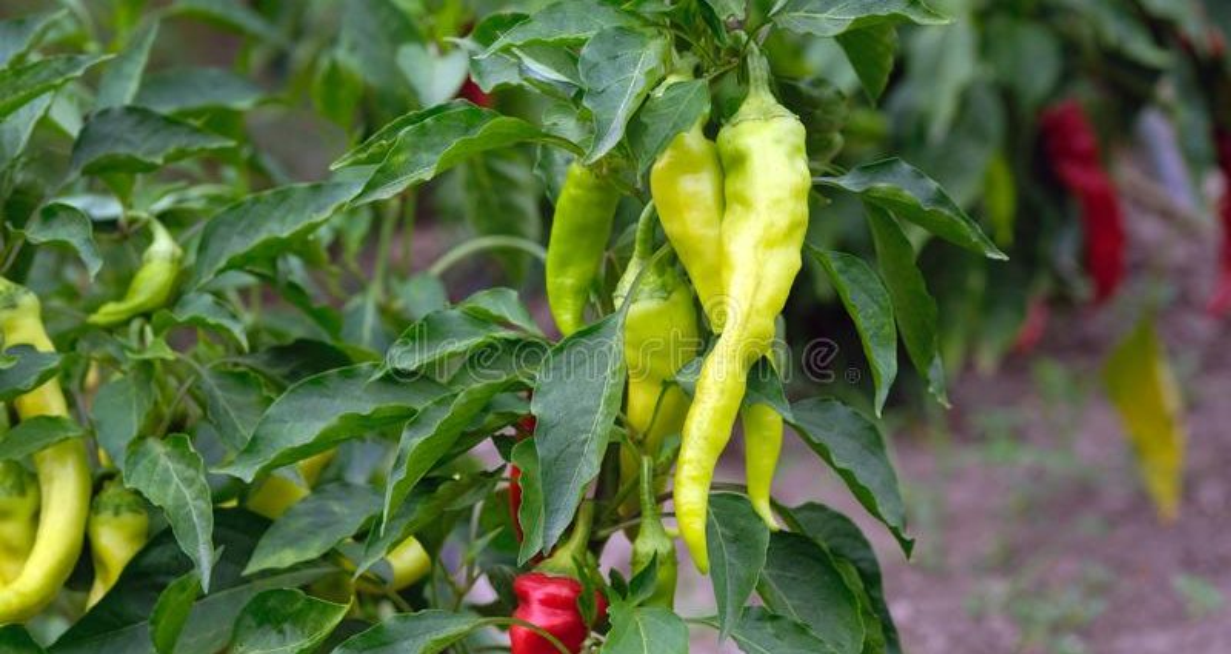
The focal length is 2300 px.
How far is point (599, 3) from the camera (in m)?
0.83
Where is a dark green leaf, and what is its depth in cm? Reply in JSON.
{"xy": [436, 143], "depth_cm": 81.6}
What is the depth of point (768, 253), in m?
0.80
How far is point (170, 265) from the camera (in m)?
0.96
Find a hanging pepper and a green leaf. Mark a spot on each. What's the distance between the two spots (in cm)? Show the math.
Hanging pepper: at (748, 279), depth ≈ 79.7 cm
Green leaf: at (574, 419), depth ≈ 78.8 cm
Difference in the image plane ≈ 7.7 cm
Depth difference = 79.7 − 78.8 = 0.9 cm
Distance = √(difference in the image plane² + depth difference²) = √(7.7² + 0.9²) = 7.8 cm
